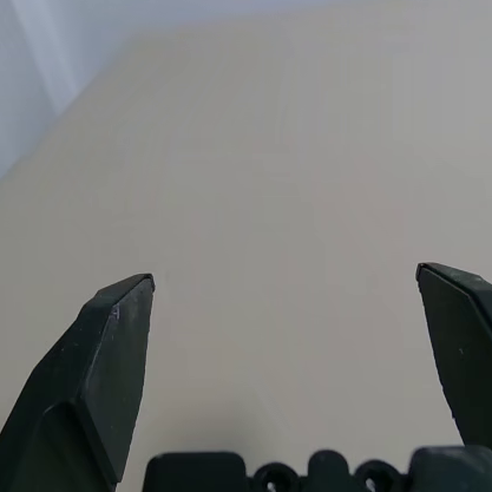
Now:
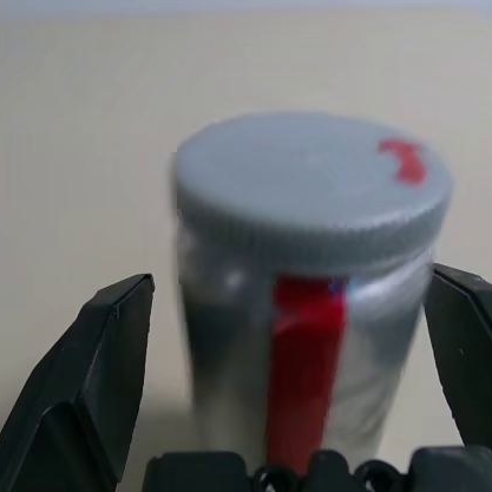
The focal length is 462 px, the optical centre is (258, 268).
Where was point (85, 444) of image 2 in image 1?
on the gripper
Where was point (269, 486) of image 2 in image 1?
on the gripper
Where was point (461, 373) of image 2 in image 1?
on the gripper
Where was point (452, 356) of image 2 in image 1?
on the gripper
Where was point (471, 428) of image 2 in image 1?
on the gripper
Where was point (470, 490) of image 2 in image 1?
on the gripper
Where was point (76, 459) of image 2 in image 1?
on the gripper
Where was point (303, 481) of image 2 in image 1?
on the gripper
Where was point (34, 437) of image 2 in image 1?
on the gripper
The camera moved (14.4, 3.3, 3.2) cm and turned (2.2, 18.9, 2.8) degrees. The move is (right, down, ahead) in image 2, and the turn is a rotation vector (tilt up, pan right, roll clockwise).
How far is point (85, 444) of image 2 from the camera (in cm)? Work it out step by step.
In image 1: it moves with the camera, so can't triangulate
Depth by eye ≈ 8.2 cm
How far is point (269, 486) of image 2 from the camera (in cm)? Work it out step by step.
In image 1: it moves with the camera, so can't triangulate
Depth by eye ≈ 6.3 cm
